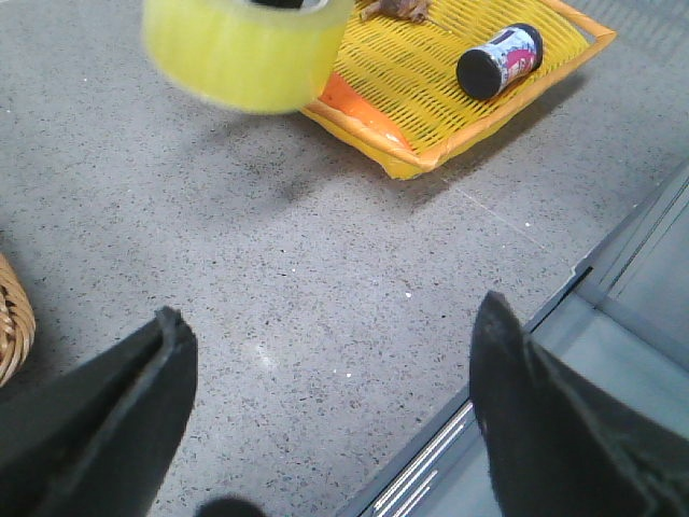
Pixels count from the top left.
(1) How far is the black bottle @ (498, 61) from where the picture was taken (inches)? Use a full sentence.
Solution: The distance from the camera to the black bottle @ (498, 61) is 18.1 inches.
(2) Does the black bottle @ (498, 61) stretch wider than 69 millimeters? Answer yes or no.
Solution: No
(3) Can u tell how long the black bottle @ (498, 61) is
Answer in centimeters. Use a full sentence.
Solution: The longest visible dimension of the black bottle @ (498, 61) is 8.7 centimeters.
